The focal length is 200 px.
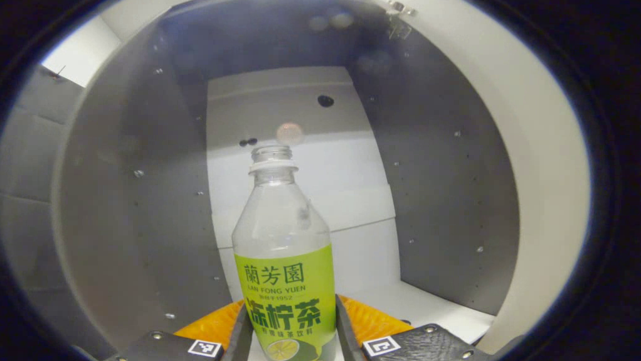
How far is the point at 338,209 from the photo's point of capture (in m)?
0.398

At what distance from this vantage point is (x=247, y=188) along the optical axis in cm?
37.1

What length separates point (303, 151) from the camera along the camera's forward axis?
1.345 feet

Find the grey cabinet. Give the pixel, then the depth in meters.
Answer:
(138, 216), 0.130 meters

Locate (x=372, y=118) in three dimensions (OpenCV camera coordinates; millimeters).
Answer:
(124, -163, 436)

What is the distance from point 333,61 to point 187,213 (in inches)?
20.96

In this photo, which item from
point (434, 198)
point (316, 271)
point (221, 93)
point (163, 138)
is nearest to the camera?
point (316, 271)

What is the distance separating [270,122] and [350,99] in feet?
0.695

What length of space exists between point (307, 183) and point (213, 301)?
0.997 ft

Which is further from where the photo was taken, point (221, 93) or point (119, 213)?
point (221, 93)

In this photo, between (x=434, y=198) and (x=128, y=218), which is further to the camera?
(x=434, y=198)

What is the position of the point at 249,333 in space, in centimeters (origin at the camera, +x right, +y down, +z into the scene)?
(-4.0, 10.9, 8.5)

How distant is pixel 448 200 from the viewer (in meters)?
0.255

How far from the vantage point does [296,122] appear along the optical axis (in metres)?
0.423

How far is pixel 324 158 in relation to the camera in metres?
0.416

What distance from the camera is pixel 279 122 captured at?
41.5cm

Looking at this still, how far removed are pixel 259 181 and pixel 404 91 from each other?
0.317 meters

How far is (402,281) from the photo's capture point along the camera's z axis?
15.12 inches
